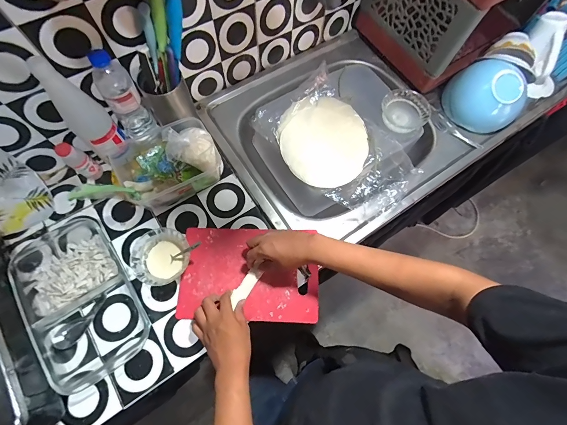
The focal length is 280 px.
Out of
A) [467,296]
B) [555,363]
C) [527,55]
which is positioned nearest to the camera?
[555,363]

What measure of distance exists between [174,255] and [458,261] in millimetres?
1463

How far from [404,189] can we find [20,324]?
0.747m

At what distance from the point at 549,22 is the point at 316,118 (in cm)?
61.0

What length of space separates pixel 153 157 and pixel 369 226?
515mm

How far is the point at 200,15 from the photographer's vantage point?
54.5cm

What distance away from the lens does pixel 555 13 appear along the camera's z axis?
67.3 cm

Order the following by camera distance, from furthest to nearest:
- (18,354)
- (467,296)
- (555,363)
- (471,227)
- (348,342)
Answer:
(471,227)
(348,342)
(18,354)
(467,296)
(555,363)

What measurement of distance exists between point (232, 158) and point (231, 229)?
6.74 inches

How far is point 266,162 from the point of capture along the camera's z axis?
0.753m

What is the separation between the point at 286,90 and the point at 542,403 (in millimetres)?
696

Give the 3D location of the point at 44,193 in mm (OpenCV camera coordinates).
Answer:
(-535, -42, 635)

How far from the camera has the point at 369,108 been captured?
0.710m

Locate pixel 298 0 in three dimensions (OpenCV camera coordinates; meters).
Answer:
(0.034, -0.482, 0.644)

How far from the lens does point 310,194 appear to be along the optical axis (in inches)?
25.20

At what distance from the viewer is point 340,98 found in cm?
70.6

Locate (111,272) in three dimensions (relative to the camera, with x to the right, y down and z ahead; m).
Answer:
(-0.343, 0.120, 0.566)

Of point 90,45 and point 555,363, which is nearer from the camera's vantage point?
point 555,363

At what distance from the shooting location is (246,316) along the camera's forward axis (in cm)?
55.1

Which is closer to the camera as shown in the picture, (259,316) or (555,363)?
(555,363)

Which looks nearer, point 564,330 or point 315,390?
point 564,330

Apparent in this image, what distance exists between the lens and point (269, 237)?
529 millimetres

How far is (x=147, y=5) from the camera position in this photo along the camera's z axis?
46.4cm
